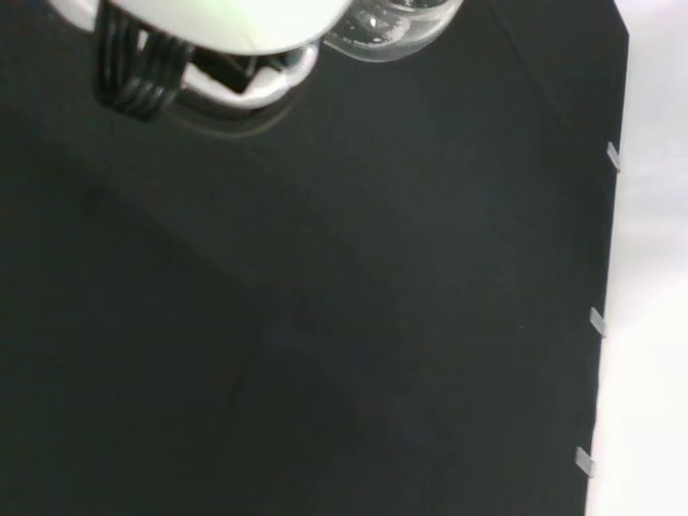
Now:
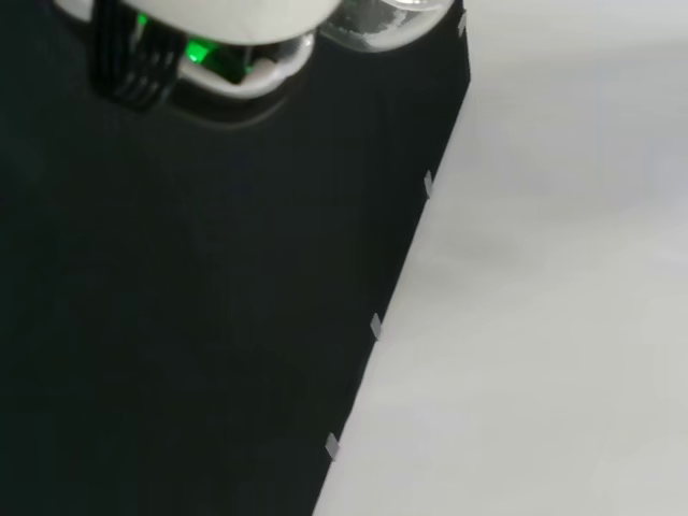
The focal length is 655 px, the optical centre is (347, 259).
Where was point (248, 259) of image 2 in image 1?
[433, 276]
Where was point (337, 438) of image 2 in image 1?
[587, 449]
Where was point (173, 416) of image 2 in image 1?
[400, 450]
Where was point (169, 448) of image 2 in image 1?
[404, 484]
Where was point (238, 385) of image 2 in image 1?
[459, 408]
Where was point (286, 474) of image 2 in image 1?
[540, 496]
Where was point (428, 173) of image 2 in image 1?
[610, 145]
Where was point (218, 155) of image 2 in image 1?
[374, 180]
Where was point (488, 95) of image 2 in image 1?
[655, 40]
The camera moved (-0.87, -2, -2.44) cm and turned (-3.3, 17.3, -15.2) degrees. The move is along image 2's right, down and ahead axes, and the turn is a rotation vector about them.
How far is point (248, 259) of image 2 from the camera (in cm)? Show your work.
In image 1: (433, 276)
Lens distortion: small
With the camera's turn undone = (433, 276) rotated by (3.3, -17.3, 15.2) degrees = (233, 234)
Shift in y = 234 - 259 = -25 px
Pixels from centre = 234 - 259 = -25 px
Depth = (focal length * move down - pixels from centre * move ahead) / shift = (655 * (-2) - (-25) * (-2.44)) / (-25) = (-1310 - 61) / (-25) = -1371 / (-25) = 54.8 cm
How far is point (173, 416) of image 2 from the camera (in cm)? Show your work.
In image 1: (400, 450)
Lens distortion: small
With the camera's turn undone = (400, 450) rotated by (3.3, -17.3, 15.2) degrees = (154, 396)
Shift in y = 396 - 416 = -20 px
Pixels from centre = 396 - 259 = 137 px
Depth = (focal length * move down - pixels from centre * move ahead) / shift = (655 * (-2) - 137 * (-2.44)) / (-20) = (-1310 - (-334.28)) / (-20) = -975.72 / (-20) = 48.8 cm
